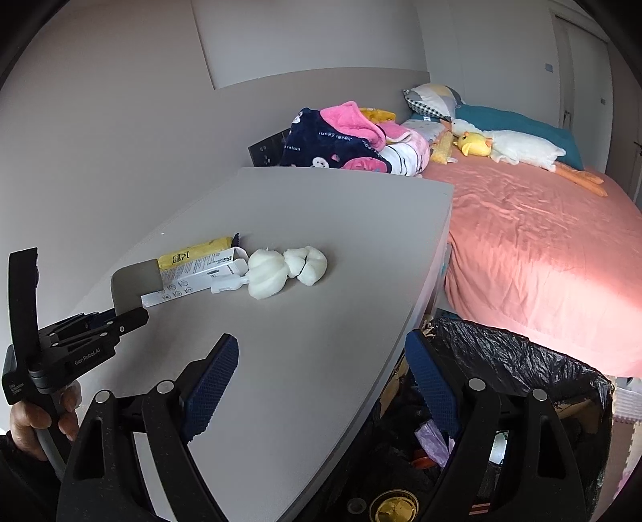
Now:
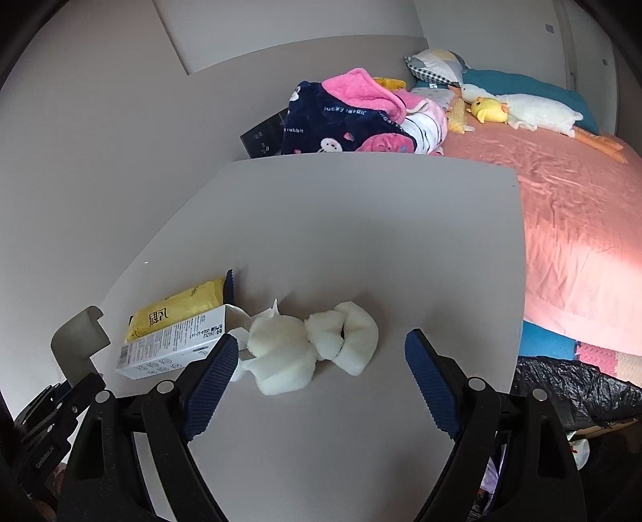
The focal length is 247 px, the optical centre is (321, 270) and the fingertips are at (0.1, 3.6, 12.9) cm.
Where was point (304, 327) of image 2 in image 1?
[282, 255]
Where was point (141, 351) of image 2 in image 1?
[163, 278]
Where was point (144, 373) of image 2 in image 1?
[161, 298]
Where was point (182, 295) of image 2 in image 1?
[201, 245]
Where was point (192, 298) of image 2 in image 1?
[209, 246]
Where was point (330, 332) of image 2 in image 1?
[297, 257]
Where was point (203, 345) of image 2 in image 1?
[216, 268]
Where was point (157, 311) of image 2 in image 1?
[180, 254]
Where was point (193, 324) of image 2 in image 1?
[210, 258]
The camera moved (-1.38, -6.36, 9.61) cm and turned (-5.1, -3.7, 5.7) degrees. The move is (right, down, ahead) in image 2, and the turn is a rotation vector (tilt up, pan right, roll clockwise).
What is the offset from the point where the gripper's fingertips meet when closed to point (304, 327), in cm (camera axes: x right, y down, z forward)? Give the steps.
Same point in image 1: (282, 255)
Lens distortion: small
Corrected for the turn = (282, 255) rotated by (5.1, 3.7, -5.7) degrees = (296, 236)
Shift in y = 236 - 327 = -91 px
Pixels from centre = 236 - 270 = -34 px
Depth = (focal length · move down - pixels from centre · move ahead) / shift = (247 · (-6.36) - (-34) · 9.61) / (-91) = (-1570.92 - (-326.74)) / (-91) = -1244.18 / (-91) = 13.7 cm
Right of the camera = (x - centre x) · depth / focal length = (304 - 321) · 13.7 / 247 = -0.9 cm
Down from the camera = (y - centre y) · depth / focal length = (327 - 270) · 13.7 / 247 = 3.2 cm
From the fingertips = (right, down, depth) - fingertips = (-0.9, 3.2, 13.7) - (0.1, 3.6, 12.9) = (-1.0, -0.4, 0.8) cm
Would the fingertips close on that exact spot? maybe
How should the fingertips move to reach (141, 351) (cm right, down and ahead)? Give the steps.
Same point in image 1: (163, 278)
Lens distortion: too large to triangulate
Estimated depth ≈ 15.8 cm
Right of the camera ≈ -15.1 cm
Down from the camera ≈ 6.8 cm
From the fingertips = (right, down, depth) - fingertips = (-15.1, 6.8, 15.8) - (0.1, 3.6, 12.9) = (-15.2, 3.2, 2.9) cm
Would the fingertips close on that exact spot? no
